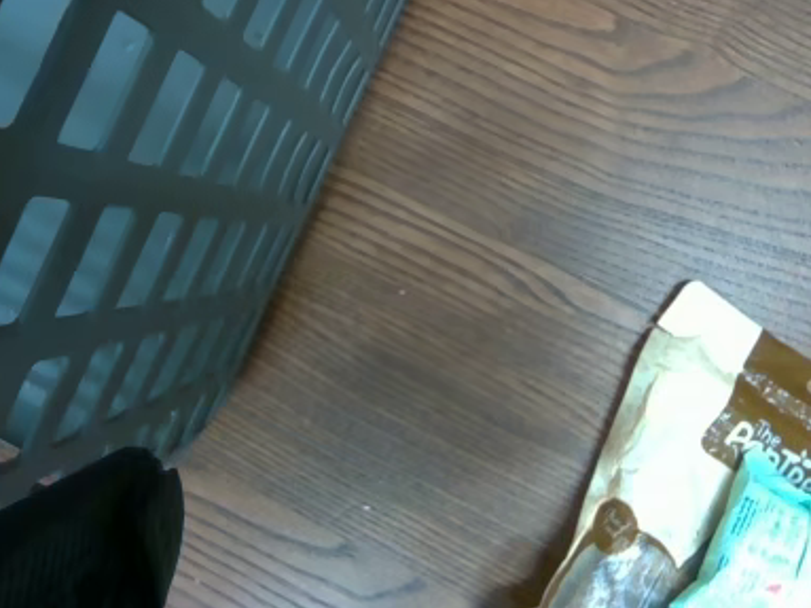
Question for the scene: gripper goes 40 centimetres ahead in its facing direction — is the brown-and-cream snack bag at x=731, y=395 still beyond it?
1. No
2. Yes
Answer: 1
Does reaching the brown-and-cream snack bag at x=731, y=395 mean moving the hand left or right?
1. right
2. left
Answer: 1
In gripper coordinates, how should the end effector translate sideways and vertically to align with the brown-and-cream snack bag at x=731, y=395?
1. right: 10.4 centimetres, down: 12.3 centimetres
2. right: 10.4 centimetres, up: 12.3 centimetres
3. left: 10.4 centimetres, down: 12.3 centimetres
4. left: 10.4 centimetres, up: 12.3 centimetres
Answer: 1
